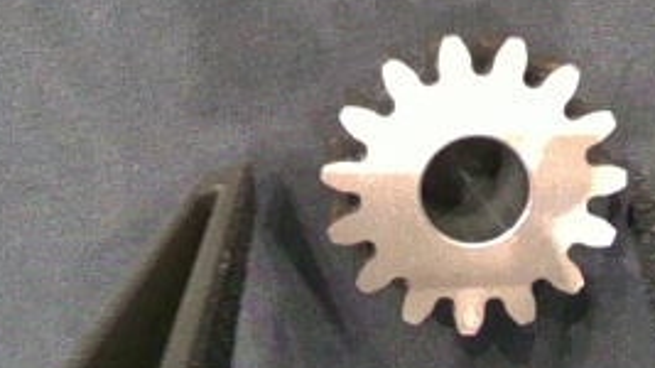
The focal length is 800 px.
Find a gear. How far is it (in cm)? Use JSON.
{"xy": [477, 180], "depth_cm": 13.0}
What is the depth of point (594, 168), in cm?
10.8
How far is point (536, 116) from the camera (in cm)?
10.5
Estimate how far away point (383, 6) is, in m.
0.127
